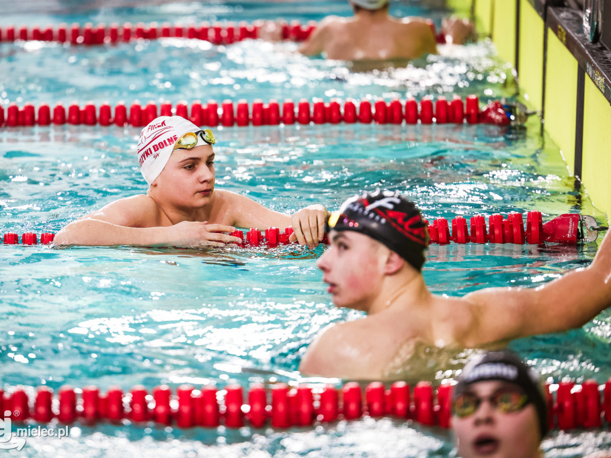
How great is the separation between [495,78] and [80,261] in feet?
29.1

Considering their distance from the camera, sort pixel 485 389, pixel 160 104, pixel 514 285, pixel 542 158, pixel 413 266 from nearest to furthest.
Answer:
pixel 485 389, pixel 413 266, pixel 514 285, pixel 542 158, pixel 160 104

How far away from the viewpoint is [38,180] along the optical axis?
1190 centimetres

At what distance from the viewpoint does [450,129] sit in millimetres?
13982

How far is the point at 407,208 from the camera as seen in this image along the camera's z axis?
570cm

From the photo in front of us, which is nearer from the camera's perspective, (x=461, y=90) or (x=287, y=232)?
(x=287, y=232)

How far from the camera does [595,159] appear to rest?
10219 mm

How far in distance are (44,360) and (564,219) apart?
3184mm

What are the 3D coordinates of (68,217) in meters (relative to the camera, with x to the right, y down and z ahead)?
(-1.42, -0.07, 10.41)

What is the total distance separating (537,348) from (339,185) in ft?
17.0

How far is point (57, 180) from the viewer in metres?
11.9

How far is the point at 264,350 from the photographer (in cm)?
671

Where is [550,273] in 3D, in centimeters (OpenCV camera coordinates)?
(114, 21, 808)

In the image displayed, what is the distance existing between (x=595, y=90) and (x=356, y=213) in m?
4.77

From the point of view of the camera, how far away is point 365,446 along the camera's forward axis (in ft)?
18.0

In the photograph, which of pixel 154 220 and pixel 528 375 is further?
pixel 154 220

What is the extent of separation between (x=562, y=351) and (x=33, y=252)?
3.36 meters

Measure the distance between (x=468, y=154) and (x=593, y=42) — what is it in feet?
9.13

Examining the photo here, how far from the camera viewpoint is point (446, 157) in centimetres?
1247

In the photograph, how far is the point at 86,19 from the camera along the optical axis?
24299mm

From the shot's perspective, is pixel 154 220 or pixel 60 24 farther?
pixel 60 24

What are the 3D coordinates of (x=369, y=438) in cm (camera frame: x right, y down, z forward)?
(20, 67, 556)

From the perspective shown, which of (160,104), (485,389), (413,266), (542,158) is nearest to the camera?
(485,389)
